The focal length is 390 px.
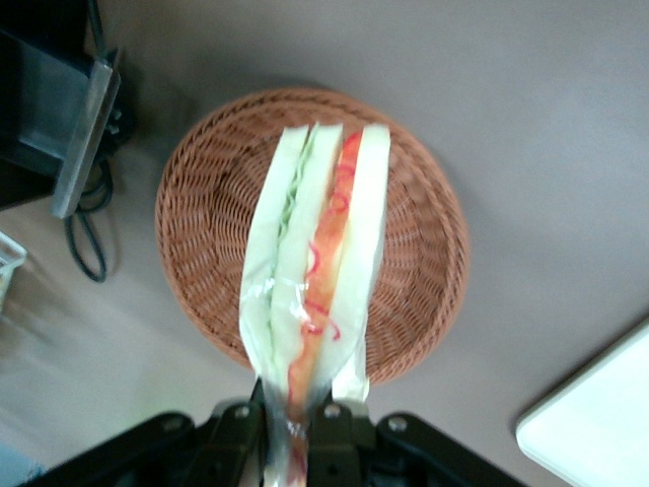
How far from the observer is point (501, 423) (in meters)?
0.44

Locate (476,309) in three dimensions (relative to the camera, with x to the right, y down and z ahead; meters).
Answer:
(0.150, 0.062, 0.396)

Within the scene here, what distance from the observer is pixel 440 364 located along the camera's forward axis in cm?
43.1

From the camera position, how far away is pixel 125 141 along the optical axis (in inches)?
16.13

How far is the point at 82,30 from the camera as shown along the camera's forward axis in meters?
0.38

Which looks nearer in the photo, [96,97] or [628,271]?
[96,97]

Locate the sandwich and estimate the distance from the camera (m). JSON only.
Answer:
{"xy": [318, 264], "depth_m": 0.139}

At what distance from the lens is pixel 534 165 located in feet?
1.09

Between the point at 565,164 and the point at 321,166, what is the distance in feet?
0.87

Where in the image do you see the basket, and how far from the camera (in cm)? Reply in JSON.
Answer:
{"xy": [203, 203], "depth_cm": 39.7}

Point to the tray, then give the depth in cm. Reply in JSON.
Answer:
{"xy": [599, 426], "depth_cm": 40.9}

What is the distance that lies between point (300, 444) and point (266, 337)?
49 millimetres

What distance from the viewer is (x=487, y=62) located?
0.31 m

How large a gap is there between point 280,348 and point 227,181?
28.8 cm

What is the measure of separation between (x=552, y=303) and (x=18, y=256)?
62.9 centimetres

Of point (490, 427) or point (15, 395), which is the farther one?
point (15, 395)

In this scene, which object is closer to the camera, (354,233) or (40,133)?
(354,233)

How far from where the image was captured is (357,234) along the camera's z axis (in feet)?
0.47

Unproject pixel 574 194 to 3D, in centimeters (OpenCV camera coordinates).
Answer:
(21.1, -4.7, 33.4)

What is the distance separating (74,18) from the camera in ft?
1.19
